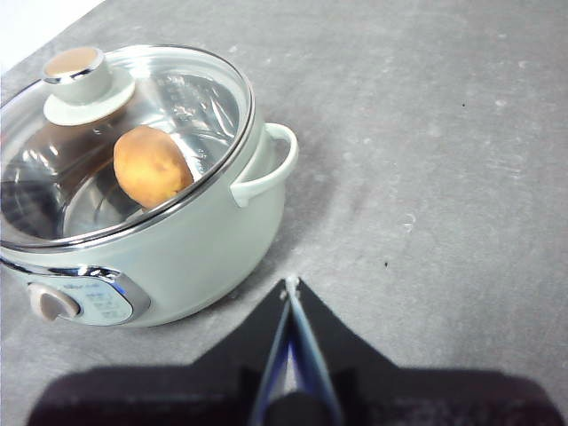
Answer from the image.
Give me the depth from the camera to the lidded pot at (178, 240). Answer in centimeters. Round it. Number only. 28
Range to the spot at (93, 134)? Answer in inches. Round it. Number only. 16
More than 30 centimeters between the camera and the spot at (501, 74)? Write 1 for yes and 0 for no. 1
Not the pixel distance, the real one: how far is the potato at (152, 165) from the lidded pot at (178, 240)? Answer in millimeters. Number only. 100
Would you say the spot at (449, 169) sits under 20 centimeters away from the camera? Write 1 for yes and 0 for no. 0
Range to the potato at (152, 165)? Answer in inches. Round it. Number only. 14
